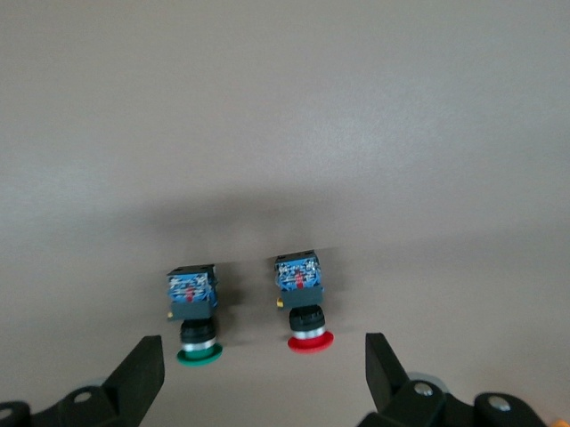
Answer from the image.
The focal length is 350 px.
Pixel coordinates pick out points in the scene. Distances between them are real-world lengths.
point column 189, row 254 / point column 36, row 28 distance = 22.6 centimeters
point column 203, row 219 z distance from camera = 29.7 centimeters
point column 189, row 254 distance to camera = 30.2 centimeters
spatial distance point column 53, row 249 to point column 410, row 327 = 32.4 centimeters
straight-line distance point column 203, row 219 to point column 169, row 227 = 3.1 centimeters
camera depth of point column 36, row 28 = 28.3 centimeters
